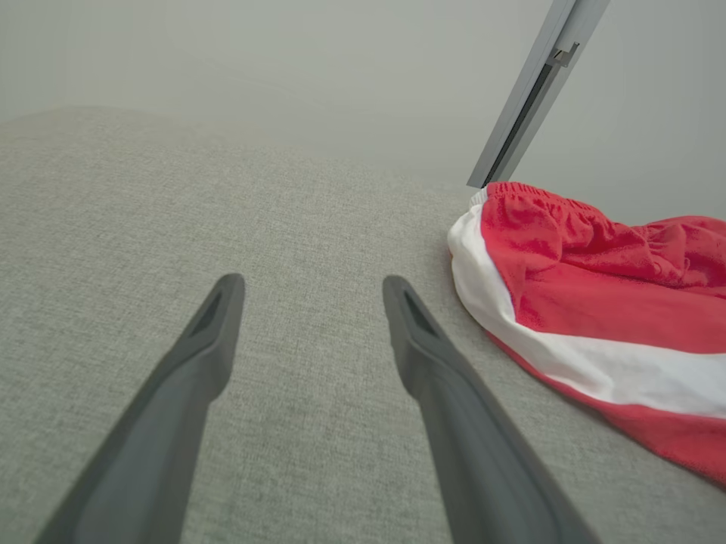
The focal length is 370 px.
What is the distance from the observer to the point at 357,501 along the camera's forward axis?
13.7 cm

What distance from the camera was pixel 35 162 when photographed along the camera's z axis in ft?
0.809

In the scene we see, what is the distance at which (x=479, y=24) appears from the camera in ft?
1.787

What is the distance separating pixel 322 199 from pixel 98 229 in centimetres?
15.6

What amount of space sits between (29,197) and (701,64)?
844 mm

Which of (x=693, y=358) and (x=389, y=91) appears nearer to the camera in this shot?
(x=693, y=358)

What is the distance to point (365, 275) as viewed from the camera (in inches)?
8.92

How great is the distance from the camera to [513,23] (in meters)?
0.542

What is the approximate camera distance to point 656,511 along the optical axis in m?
0.164

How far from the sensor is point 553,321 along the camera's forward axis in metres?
0.201

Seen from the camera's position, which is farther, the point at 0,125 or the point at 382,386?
the point at 0,125

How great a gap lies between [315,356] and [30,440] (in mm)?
114

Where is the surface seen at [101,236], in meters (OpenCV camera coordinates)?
(-0.153, -0.021, 0.201)

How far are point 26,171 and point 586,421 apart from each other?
1.251 ft

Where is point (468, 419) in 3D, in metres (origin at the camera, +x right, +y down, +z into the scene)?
(0.018, 0.025, 0.067)

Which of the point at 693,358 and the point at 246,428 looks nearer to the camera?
the point at 246,428

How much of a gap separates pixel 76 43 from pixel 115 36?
0.080 meters

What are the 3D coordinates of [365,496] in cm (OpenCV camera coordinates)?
(0.1, 8.3, 13.9)

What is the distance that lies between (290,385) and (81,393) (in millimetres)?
84

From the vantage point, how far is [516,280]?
0.196 m

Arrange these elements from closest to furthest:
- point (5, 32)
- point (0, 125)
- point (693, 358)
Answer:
1. point (693, 358)
2. point (0, 125)
3. point (5, 32)

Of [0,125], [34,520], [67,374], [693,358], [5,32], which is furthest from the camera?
[5,32]

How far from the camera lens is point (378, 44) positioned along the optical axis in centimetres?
56.5
